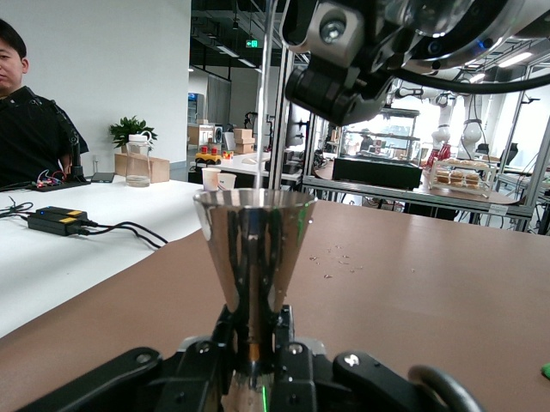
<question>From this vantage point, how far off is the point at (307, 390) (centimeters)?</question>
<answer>Roughly 8.9 cm from the viewpoint.</answer>
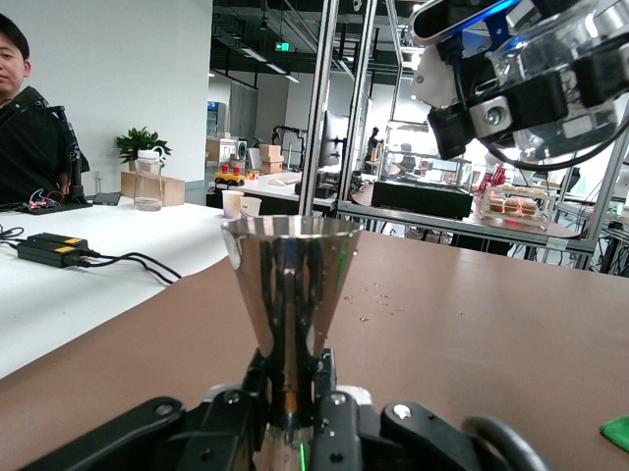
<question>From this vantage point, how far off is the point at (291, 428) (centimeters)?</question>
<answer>Roughly 12.6 cm from the viewpoint.</answer>
